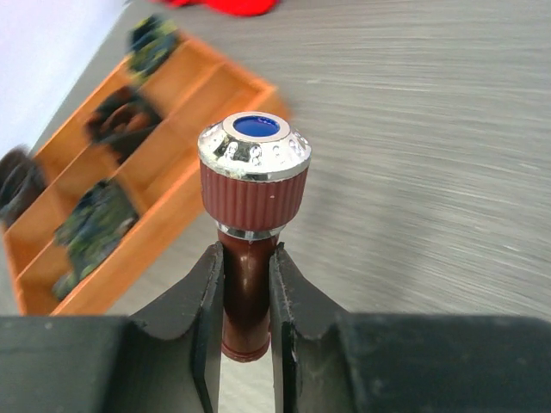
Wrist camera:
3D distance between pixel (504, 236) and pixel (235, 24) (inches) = 16.4
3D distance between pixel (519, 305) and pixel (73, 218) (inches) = 14.6
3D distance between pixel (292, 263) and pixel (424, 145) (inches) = 9.3
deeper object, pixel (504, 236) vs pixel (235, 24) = pixel (235, 24)
